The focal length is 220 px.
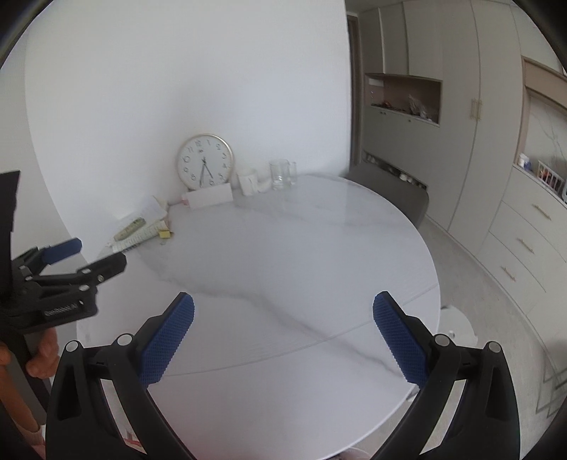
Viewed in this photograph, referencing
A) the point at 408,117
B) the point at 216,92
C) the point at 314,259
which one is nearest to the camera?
the point at 314,259

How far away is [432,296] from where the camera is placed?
45.6 centimetres

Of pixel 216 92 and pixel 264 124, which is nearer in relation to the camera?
pixel 216 92

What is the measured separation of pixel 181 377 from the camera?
352 mm

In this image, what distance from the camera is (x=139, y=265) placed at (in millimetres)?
630

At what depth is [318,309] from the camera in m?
0.478

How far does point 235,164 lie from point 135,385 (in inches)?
38.68

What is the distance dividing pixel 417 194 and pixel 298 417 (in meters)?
0.818

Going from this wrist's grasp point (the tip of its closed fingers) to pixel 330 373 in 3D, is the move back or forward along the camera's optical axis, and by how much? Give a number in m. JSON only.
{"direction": "forward", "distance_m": 0.226}

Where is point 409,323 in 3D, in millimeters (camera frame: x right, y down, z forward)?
(58, 41, 81)

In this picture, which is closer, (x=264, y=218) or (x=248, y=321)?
(x=248, y=321)

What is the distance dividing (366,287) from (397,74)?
2307 mm

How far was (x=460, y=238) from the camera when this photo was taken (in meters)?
1.519

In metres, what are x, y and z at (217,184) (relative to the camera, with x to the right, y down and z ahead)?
(-0.280, -0.209, 0.897)

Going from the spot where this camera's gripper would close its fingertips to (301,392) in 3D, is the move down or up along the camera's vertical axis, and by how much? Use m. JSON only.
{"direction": "down", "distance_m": 0.262}

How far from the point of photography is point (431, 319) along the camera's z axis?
406mm

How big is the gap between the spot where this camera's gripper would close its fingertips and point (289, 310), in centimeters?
38.2

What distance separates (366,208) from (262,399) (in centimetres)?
71.8

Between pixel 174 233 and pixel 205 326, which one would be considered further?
pixel 174 233

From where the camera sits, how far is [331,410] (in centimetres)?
29.4

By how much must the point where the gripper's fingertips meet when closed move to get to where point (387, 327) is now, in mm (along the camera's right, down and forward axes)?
(52, 12, -34)

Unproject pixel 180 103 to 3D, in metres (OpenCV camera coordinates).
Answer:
(-0.414, -0.525, 0.699)

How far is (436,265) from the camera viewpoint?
56.56 inches

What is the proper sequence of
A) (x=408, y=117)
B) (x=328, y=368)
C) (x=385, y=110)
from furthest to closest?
(x=385, y=110) > (x=408, y=117) > (x=328, y=368)

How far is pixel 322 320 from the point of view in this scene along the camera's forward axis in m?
0.455

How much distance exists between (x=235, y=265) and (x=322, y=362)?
0.360 metres

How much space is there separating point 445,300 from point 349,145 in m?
1.243
